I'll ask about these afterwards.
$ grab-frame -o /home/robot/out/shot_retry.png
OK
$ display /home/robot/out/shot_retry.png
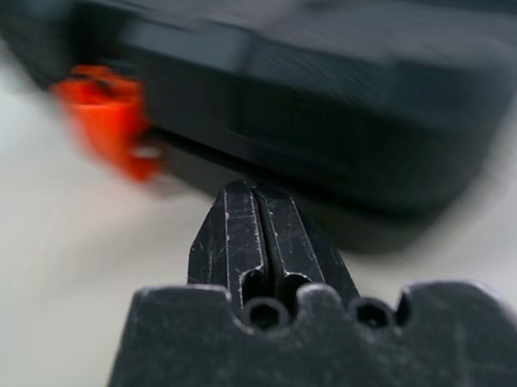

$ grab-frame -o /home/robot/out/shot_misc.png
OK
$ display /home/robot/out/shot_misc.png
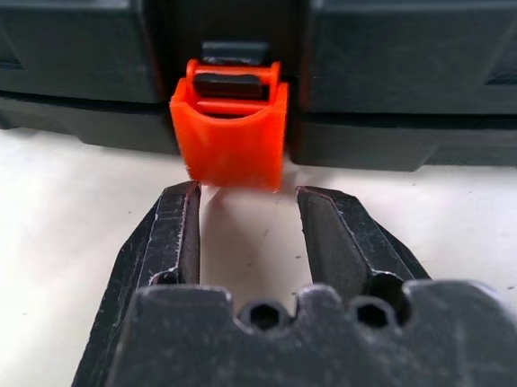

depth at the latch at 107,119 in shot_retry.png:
11.4 centimetres
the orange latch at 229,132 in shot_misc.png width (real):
2.7 centimetres
